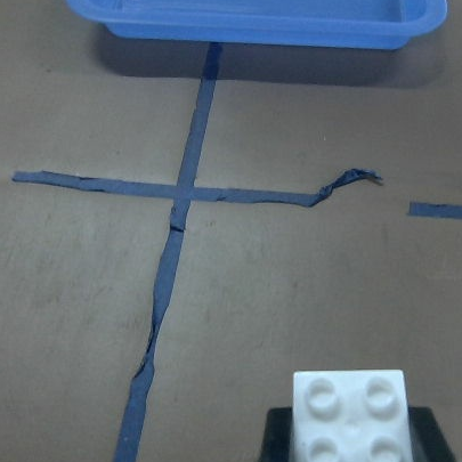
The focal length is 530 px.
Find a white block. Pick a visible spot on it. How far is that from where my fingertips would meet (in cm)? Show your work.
Where the fingertips would meet: at (349, 440), depth: about 16.0 cm
White block: at (351, 446), depth: about 14.3 cm
Ahead = object depth - fingertip depth = 14.3 - 16.0 = -1.7 cm
Right of the fingertips: about -0.1 cm
Down from the fingertips: about -0.5 cm
Distance = sqrt(ahead^2 + right^2 + down^2) = sqrt((-1.7)^2 + (-0.1)^2 + (-0.5)^2) = 1.8 cm
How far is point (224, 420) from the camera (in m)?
0.250
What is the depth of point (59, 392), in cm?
25.3
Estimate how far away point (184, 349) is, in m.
0.266
